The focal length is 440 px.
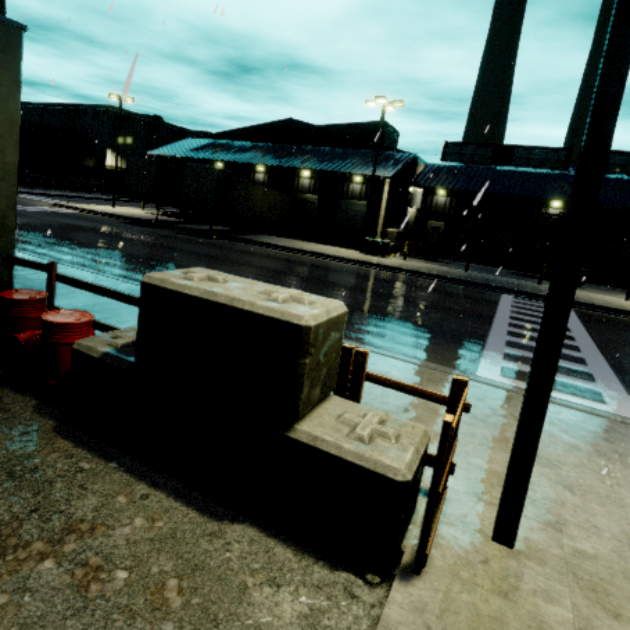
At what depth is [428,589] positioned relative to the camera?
371 cm

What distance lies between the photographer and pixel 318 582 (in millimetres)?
3755

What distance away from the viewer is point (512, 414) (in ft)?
24.0

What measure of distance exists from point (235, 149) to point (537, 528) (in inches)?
1600

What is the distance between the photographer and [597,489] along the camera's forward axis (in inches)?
220

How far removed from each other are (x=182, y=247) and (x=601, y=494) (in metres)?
20.0

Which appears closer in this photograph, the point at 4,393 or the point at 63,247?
the point at 4,393

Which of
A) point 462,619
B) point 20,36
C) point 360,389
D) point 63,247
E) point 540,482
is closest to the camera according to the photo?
point 462,619

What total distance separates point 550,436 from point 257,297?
196 inches

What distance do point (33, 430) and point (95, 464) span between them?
0.99 m

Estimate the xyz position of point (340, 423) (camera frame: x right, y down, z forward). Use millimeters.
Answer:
(216, 964, 4213)

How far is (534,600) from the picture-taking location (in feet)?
12.5

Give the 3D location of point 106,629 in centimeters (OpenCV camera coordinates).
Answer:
(-139, 204, 305)

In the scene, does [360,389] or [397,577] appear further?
[360,389]

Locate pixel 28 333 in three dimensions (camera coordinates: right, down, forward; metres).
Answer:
(-3.89, 0.23, 5.79)

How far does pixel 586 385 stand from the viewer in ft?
33.6

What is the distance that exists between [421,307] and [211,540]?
13047 mm

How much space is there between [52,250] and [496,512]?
1688cm

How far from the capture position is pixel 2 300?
19.6ft

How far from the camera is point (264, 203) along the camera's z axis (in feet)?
106

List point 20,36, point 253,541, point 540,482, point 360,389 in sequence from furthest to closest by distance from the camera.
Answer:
point 20,36
point 540,482
point 360,389
point 253,541

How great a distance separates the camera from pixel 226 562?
3753 millimetres

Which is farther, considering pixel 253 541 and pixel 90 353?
pixel 90 353
